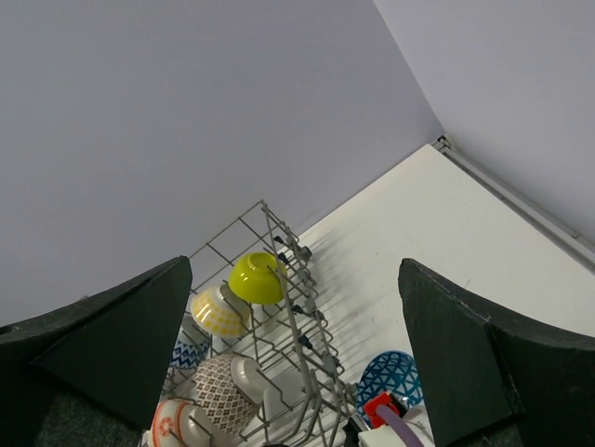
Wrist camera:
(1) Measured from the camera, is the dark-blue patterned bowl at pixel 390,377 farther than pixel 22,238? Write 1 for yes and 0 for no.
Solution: 0
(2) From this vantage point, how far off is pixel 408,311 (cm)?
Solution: Roughly 13.4 centimetres.
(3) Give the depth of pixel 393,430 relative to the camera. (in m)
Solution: Looks like 0.228 metres.
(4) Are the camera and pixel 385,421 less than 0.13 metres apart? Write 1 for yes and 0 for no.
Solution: 0
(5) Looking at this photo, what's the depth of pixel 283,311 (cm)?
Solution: Somewhere near 69.5 centimetres.
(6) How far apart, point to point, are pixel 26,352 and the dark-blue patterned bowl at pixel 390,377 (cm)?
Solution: The distance is about 42.0 centimetres.
